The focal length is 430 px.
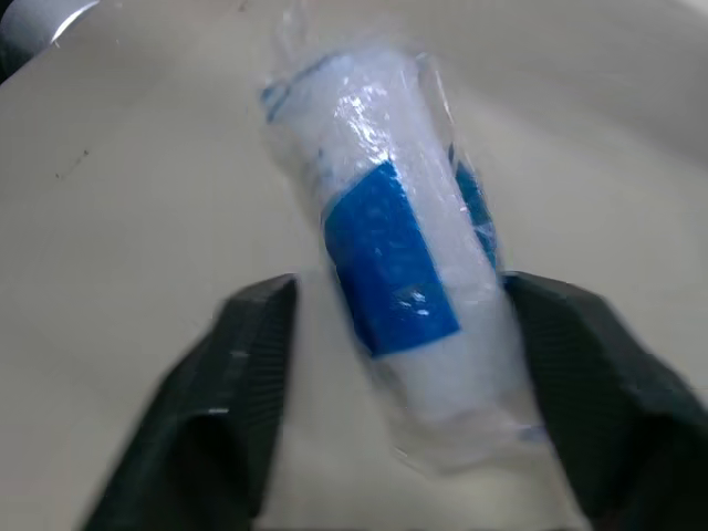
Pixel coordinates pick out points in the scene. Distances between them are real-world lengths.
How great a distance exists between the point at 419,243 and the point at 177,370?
0.169 ft

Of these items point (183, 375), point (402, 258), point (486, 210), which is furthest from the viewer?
point (486, 210)

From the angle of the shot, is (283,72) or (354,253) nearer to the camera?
(354,253)

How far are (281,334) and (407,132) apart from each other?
0.173 feet

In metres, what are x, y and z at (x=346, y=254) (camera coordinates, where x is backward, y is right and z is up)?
(-0.094, -0.002, 0.002)

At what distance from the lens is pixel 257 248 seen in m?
0.106

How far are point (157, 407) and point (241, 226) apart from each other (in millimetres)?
52

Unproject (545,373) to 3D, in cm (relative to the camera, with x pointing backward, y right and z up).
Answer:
(-8.5, 3.8, -2.2)

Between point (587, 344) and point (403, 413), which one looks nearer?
point (587, 344)

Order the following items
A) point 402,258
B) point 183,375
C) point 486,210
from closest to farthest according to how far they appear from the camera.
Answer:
point 183,375
point 402,258
point 486,210

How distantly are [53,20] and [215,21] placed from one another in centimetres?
4.3

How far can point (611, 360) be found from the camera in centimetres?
6.5

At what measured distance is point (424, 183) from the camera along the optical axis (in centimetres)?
9.4

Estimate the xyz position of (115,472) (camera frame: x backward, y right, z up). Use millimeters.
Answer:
(-61, -35, -30)

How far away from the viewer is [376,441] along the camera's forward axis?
95mm

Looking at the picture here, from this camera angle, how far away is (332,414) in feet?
0.312

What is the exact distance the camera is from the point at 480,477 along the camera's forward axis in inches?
3.70

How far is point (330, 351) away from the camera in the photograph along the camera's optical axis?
10.0cm

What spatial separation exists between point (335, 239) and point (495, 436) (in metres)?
0.055

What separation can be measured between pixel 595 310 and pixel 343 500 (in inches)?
2.48

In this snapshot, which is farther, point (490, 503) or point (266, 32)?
point (266, 32)

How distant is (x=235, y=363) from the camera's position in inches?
2.72

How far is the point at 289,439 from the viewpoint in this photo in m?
0.091
